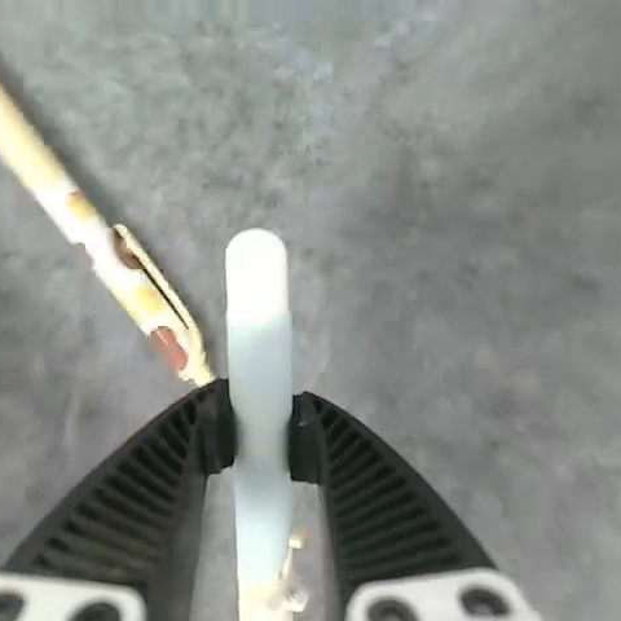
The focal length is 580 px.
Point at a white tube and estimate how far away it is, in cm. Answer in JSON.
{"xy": [259, 322], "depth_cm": 11.1}
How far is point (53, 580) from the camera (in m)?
0.07
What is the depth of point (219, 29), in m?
0.17
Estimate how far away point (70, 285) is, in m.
0.18
